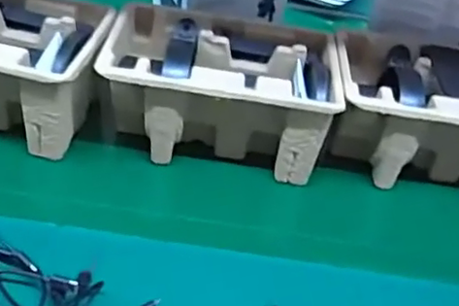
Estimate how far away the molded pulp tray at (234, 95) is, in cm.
61.2
